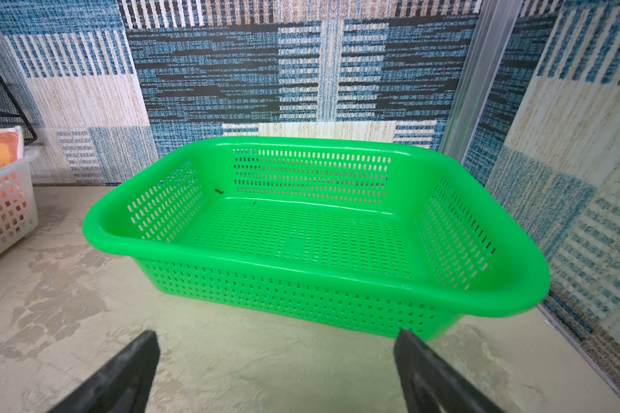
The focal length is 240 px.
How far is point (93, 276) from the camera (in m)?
0.29
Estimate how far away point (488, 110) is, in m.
0.38
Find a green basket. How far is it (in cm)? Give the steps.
Pixel: (308, 295)
Edges: (118, 187), (549, 270)
Size in pixels = sqrt((549 - 118)^2 + (270 - 187)^2) = 439 px
Actual size ≈ 36.6 cm
Depth = focal length * actual size / size in pixels = 240 * 36.6 / 439 = 20.0 cm
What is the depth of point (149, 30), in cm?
39.7
